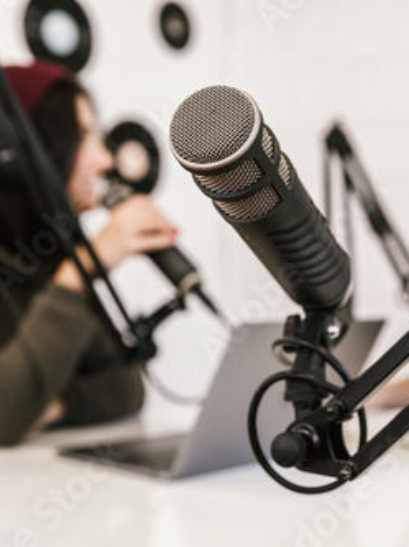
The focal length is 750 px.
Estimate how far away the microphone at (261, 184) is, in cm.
44.4
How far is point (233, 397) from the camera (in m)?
0.886
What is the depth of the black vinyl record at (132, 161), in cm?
177.3
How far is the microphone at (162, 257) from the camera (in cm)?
102.3
